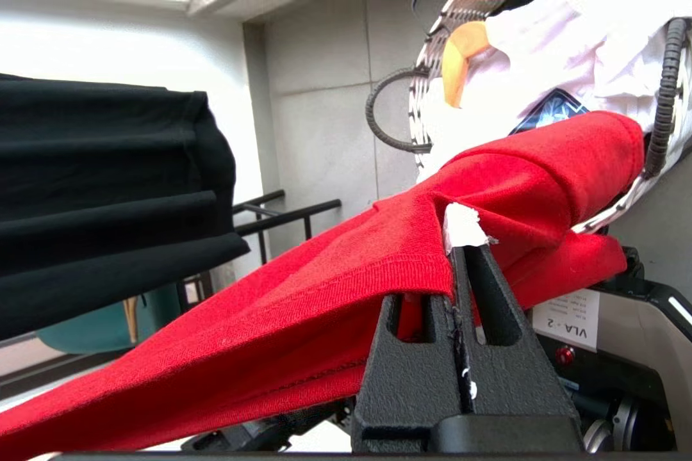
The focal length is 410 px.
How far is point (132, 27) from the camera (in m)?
1.267
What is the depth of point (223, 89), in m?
1.482
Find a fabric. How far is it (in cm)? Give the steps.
Location: (112, 159)
Endpoints: (119, 85), (119, 300)
Apparent size = 300 - 85 = 215 px
Actual size ~ 35.5 cm
Depth = focal length * actual size / apparent size = 410 * 35.5 / 215 = 67.7 cm
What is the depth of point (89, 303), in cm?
59.0
